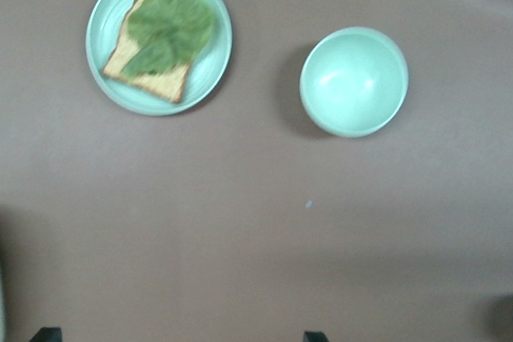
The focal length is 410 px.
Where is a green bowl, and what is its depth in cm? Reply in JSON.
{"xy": [354, 83], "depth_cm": 56.1}
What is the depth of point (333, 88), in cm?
56.3
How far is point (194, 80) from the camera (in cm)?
57.4
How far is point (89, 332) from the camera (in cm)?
62.1
